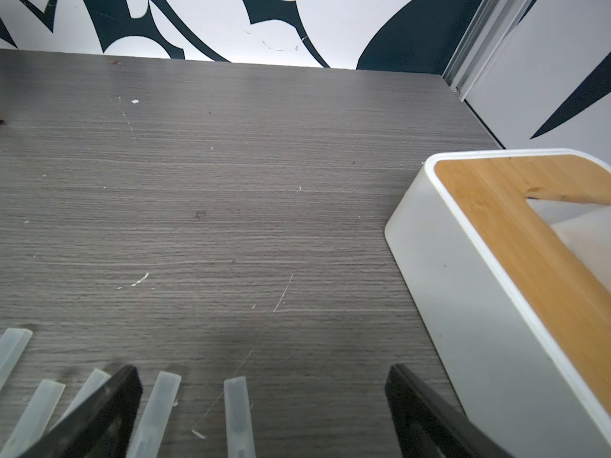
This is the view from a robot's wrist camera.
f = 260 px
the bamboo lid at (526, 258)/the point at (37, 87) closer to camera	the bamboo lid at (526, 258)
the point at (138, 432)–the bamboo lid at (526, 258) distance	17.3 centimetres
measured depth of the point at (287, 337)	15.1 centimetres
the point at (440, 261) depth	15.7 centimetres
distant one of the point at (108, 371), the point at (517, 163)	the point at (517, 163)
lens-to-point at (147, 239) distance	17.1 centimetres
